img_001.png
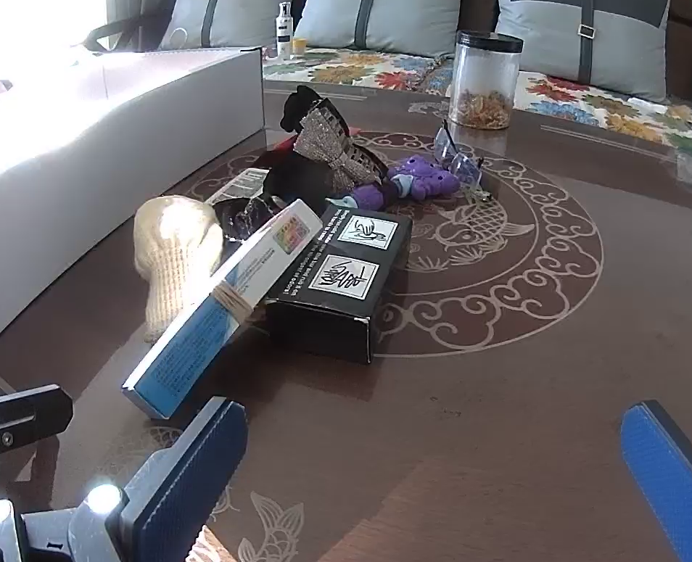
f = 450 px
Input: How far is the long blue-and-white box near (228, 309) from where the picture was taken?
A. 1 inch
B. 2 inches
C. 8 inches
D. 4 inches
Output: C.
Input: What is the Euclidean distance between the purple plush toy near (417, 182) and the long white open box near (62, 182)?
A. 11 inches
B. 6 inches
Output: A.
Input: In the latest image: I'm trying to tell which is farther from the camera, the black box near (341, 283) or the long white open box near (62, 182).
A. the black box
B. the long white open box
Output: B.
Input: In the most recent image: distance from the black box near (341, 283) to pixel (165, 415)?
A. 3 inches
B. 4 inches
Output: B.
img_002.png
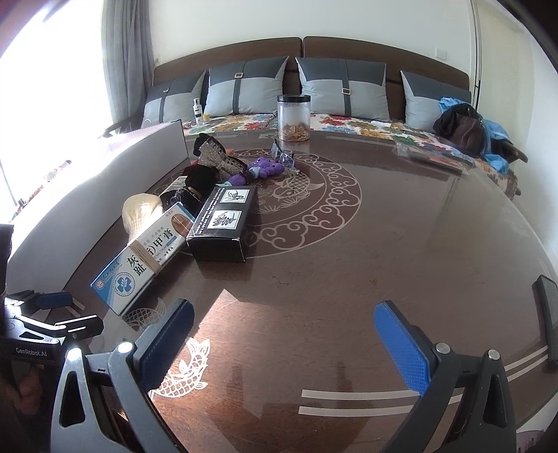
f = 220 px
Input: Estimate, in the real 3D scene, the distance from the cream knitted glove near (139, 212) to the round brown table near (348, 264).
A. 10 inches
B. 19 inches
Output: A.
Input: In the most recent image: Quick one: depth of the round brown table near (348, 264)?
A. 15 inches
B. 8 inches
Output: B.
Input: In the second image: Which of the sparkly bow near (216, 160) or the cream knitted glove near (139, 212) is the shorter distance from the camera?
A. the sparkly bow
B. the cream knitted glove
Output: B.
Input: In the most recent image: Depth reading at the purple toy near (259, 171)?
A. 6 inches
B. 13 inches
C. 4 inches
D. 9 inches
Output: B.
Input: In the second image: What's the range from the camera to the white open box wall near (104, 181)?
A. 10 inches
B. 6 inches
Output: A.
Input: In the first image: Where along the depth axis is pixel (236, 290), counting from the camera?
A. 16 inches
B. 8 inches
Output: B.
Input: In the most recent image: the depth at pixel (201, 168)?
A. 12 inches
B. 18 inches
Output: A.
